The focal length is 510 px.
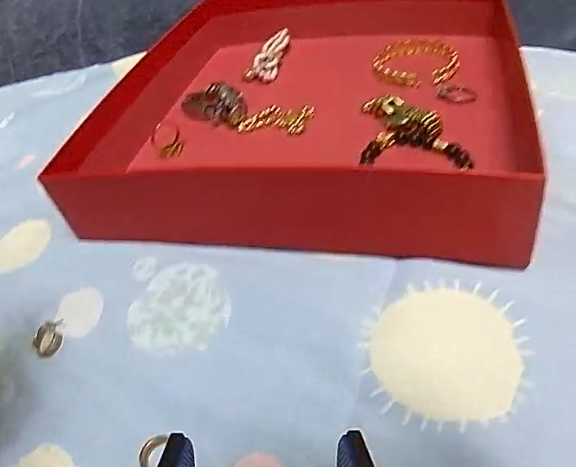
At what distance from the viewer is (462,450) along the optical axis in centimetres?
15.3

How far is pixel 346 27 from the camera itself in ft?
1.249

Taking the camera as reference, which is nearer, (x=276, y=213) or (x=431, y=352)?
(x=431, y=352)

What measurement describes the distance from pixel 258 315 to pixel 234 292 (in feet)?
0.058

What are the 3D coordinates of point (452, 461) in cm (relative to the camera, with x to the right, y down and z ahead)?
(5.7, 7.5, 15.1)

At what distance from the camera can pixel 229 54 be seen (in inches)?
16.08

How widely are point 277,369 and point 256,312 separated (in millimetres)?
30

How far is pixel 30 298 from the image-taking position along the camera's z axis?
9.83 inches

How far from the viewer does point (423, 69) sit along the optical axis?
329 mm

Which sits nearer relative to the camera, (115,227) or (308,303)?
(308,303)

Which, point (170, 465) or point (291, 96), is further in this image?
point (291, 96)

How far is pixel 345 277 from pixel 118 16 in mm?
872

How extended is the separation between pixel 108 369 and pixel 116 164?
146 millimetres

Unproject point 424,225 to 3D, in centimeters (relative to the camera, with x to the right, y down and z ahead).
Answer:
(5.5, -0.4, 20.0)

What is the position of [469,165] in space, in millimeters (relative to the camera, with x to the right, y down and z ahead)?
(90, -36, 242)

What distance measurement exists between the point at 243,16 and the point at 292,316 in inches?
11.49

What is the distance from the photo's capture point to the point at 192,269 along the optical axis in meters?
0.236

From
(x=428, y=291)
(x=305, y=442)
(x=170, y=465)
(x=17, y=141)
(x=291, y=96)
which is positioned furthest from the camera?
(x=17, y=141)

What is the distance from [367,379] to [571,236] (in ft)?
0.391

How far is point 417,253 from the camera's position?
212mm

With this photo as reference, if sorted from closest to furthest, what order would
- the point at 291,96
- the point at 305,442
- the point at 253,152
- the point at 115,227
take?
1. the point at 305,442
2. the point at 115,227
3. the point at 253,152
4. the point at 291,96

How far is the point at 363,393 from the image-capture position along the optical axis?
0.578ft

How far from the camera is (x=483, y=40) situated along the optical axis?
0.348 meters
